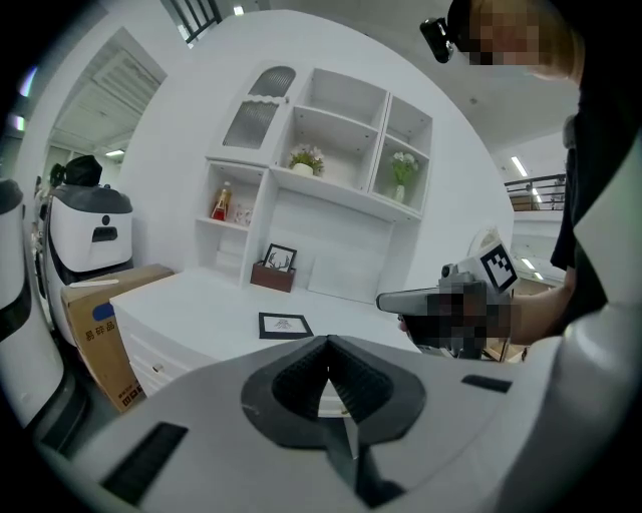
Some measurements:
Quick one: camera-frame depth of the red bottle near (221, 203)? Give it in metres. ~0.605 metres
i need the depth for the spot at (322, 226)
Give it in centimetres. ~82.6 centimetres
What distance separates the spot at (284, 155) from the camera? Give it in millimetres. ~639 millimetres
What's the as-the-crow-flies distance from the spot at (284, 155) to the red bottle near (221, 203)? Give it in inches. ~14.8 inches
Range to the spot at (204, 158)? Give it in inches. ~18.8 inches
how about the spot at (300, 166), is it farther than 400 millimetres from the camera yes
